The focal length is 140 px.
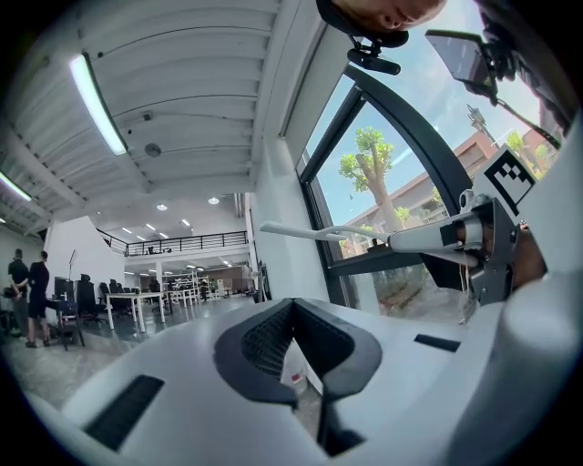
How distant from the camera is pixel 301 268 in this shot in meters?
0.980

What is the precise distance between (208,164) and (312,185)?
174.6 centimetres

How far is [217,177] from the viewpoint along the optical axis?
7.021 ft

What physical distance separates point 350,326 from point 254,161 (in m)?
2.179

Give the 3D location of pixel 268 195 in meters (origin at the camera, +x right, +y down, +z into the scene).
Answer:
(-0.239, -0.394, 1.412)

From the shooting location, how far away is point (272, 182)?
3.951 ft

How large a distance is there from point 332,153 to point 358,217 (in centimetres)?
54.0

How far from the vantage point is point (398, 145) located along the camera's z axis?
49.6 centimetres

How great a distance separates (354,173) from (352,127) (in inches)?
12.20

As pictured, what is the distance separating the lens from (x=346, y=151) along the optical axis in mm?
822

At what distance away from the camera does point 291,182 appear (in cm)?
122.6

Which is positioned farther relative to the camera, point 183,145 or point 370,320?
point 183,145

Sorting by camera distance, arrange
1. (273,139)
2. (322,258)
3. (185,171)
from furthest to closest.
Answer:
(185,171) → (273,139) → (322,258)

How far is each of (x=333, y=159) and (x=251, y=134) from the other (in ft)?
4.301

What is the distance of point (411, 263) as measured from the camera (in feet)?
1.509

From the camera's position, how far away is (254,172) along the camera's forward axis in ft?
6.814

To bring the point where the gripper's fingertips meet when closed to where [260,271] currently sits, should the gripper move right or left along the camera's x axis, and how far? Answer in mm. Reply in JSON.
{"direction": "left", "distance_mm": 503}

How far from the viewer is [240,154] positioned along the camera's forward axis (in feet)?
6.096

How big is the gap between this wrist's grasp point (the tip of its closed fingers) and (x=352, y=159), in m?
0.945

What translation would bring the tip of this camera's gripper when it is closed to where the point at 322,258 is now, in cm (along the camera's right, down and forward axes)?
(23.9, 15.2, 92.7)

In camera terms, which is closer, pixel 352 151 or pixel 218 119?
pixel 352 151

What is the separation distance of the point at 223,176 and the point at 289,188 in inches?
64.66

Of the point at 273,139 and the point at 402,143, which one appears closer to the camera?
the point at 402,143

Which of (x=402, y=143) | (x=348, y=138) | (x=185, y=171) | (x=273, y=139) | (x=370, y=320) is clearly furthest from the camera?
(x=185, y=171)

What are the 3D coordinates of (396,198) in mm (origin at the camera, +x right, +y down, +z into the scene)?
(527, -168, 578)

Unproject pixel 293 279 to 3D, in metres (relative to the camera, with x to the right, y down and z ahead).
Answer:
(0.020, 0.336, 0.940)

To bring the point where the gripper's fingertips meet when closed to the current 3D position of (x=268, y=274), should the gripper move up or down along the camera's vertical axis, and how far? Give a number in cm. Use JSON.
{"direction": "down", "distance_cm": 58.5}
